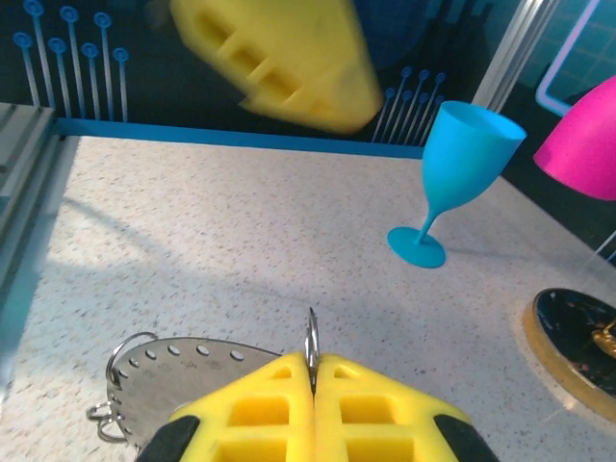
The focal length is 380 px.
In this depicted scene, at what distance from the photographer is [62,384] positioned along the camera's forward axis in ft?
0.796

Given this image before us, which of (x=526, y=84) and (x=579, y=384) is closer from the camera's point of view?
(x=579, y=384)

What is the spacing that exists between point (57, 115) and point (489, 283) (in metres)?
0.623

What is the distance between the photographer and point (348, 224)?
470 mm

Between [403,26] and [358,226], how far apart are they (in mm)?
361

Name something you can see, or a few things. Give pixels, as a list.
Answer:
- keyring [312, 346]

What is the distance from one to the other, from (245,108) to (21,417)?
0.504 m

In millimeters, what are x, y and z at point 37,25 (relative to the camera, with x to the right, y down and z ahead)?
(-339, -260, 464)

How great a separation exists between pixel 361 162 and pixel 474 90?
299mm

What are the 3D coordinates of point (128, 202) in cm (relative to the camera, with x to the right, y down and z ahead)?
(-19.5, -3.5, 40.4)

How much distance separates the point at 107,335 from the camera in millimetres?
277

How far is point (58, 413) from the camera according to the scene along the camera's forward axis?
229mm

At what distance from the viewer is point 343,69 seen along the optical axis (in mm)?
116

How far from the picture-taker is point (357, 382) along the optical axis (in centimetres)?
7.5

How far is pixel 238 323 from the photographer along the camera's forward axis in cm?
31.3

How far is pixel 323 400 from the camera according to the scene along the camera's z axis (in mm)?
68

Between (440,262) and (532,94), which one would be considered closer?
(440,262)
